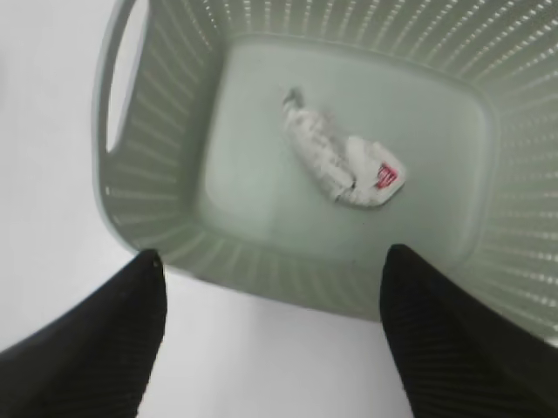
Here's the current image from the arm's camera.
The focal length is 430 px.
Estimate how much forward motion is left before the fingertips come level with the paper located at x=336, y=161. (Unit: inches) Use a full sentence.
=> The along-axis distance from the fingertips to the paper located at x=336, y=161 works out to 4.1 in.
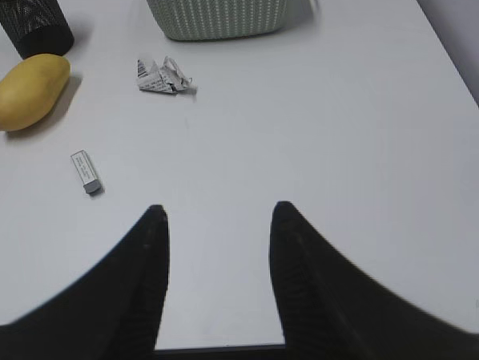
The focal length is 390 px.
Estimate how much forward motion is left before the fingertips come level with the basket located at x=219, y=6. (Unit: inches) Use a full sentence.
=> The along-axis distance from the fingertips to the basket located at x=219, y=6 works out to 15.5 in.
